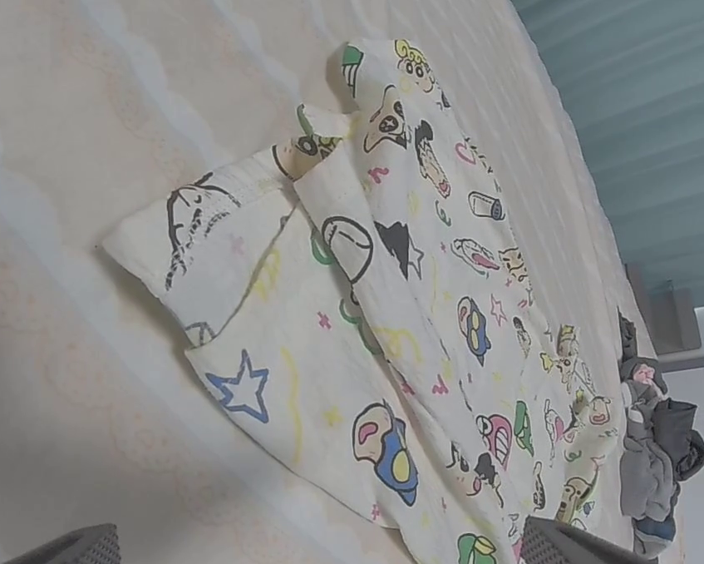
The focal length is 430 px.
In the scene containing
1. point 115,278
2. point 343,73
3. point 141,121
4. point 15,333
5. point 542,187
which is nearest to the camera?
point 15,333

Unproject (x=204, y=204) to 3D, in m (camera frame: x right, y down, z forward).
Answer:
(-0.046, -0.025, 0.130)

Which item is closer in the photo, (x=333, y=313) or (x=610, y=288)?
(x=333, y=313)

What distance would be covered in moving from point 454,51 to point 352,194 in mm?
407

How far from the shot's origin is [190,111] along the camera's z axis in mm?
166

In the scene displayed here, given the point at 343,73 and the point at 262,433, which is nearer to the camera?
the point at 262,433

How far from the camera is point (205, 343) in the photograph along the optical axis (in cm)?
12.3

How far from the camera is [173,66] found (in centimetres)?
16.4

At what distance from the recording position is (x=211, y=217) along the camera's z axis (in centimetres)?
12.9

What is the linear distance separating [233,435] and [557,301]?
0.52m

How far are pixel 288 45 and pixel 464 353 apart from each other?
22.5 centimetres

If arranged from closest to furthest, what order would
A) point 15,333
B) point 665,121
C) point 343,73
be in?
1. point 15,333
2. point 343,73
3. point 665,121

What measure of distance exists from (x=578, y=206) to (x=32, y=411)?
90.9 cm

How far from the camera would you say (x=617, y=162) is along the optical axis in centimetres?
151.7

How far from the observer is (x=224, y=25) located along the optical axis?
7.64 inches

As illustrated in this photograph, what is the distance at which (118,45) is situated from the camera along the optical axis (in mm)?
145

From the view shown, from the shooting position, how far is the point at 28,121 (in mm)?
111

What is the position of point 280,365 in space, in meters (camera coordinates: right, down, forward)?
(-0.025, 0.029, 0.148)

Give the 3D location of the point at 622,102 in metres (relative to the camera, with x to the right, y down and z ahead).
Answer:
(0.966, -0.646, 1.350)

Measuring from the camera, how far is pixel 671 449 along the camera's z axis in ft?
2.56

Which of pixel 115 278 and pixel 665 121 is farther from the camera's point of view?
pixel 665 121

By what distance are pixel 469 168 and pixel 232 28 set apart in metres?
0.23

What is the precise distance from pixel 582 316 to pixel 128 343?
27.61 inches
